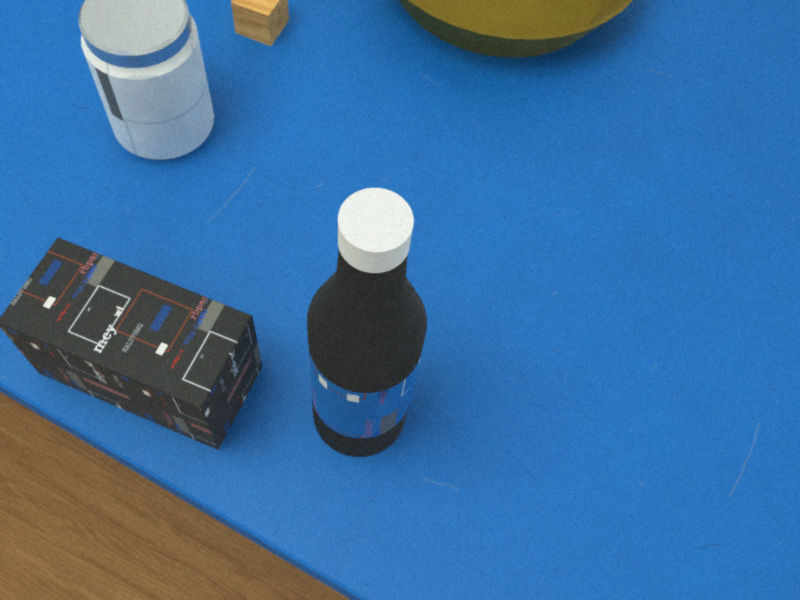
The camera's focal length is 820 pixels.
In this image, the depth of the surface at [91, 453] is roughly 130 cm.
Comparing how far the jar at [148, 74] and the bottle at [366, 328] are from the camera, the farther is the jar.
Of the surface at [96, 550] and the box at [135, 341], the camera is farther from the surface at [96, 550].
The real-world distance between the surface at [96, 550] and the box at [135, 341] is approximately 90 cm.
